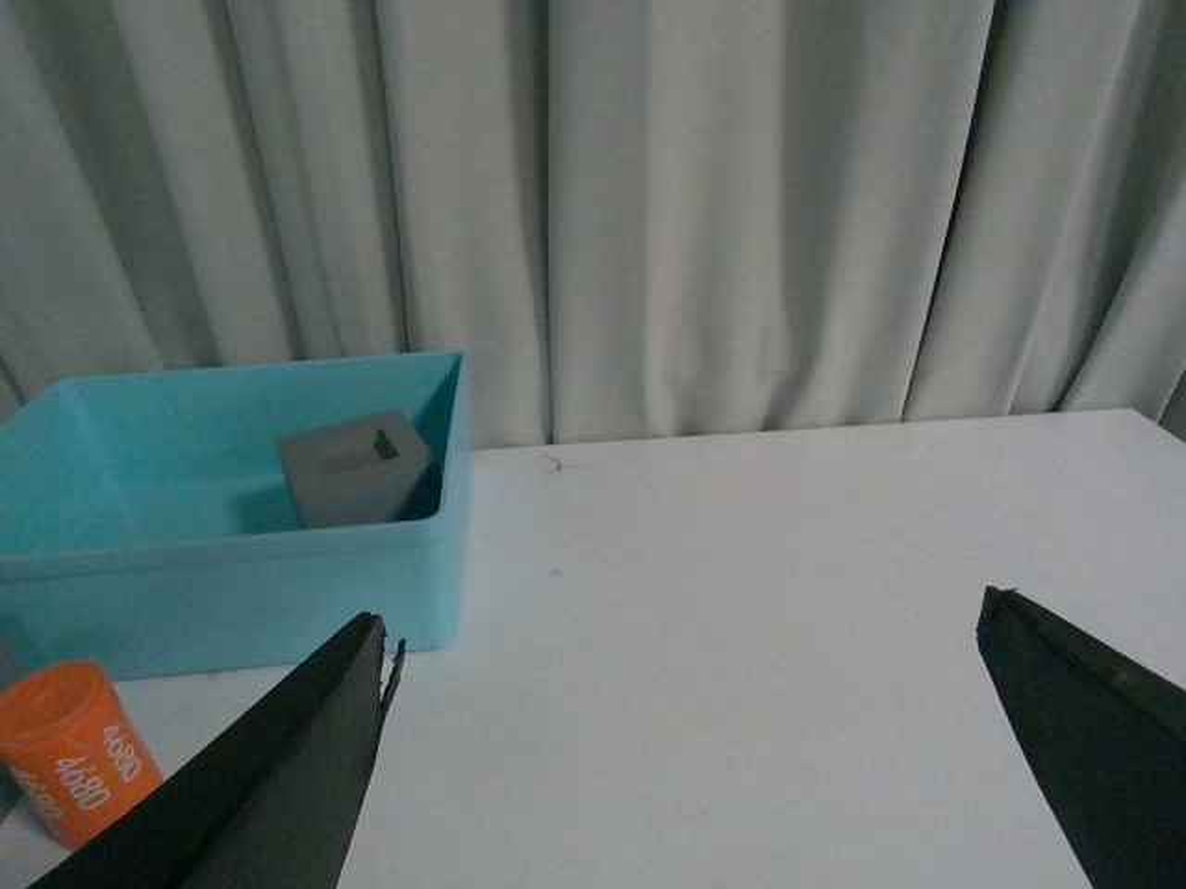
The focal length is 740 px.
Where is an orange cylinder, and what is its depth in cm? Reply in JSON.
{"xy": [71, 749], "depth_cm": 31.3}
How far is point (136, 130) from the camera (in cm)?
51.3
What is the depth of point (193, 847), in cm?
6.2
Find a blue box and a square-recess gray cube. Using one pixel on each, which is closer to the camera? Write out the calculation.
Blue box: pixel (121, 508), depth ≈ 59.3 cm
Square-recess gray cube: pixel (360, 471), depth ≈ 47.0 cm
Depths: 47.0 < 59.3
Closer: square-recess gray cube
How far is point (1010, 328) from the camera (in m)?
0.622
